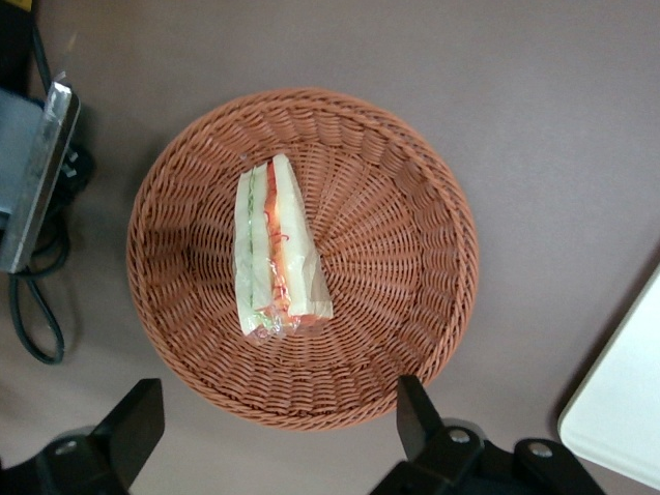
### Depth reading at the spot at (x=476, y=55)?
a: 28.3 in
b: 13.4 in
b

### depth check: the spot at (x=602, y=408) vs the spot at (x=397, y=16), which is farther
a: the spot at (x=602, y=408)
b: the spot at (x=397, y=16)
a

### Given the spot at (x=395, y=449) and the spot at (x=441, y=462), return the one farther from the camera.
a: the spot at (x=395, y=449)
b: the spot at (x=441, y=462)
a

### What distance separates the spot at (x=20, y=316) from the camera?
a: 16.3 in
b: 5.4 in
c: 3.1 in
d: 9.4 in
a

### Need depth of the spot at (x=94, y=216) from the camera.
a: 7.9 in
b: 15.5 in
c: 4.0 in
b

